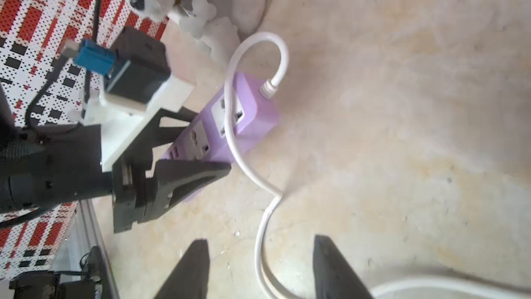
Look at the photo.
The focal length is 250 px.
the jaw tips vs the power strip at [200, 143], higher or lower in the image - Lower
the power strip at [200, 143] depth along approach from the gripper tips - 143mm
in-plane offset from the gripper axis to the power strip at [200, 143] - Left: 58mm / down: 39mm
